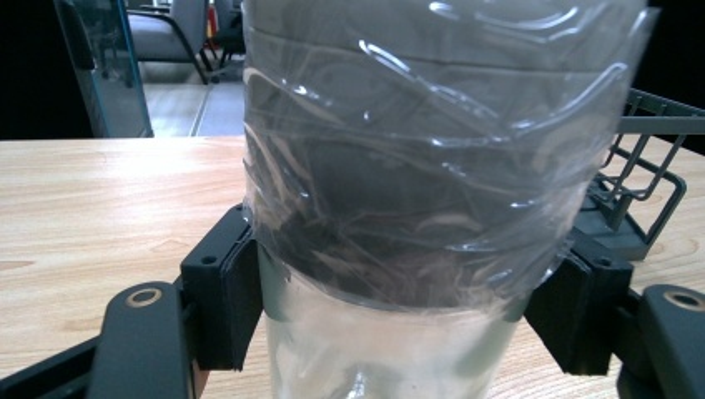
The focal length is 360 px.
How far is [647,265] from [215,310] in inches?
11.66

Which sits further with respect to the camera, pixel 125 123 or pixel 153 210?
pixel 125 123

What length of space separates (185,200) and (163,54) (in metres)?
2.95

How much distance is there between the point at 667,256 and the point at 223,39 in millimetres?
3387

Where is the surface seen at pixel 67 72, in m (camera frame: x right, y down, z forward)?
(-0.791, -0.354, 0.992)

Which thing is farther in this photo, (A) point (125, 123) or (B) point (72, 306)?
(A) point (125, 123)

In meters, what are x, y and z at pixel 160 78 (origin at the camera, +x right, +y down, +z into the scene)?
(-1.591, -1.001, 2.968)

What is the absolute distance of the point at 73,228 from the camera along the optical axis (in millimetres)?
242

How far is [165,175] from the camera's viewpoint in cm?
31.2

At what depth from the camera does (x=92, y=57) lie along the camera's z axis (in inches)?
44.27

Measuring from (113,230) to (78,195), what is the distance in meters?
0.06

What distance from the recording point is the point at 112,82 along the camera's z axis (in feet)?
4.26

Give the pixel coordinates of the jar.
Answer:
[433, 167]

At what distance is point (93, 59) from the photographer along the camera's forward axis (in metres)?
1.14

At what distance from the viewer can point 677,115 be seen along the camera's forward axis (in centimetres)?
22.6

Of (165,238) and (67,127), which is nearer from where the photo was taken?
(165,238)

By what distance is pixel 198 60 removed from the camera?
3009 mm

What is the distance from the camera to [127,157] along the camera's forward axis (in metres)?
0.34
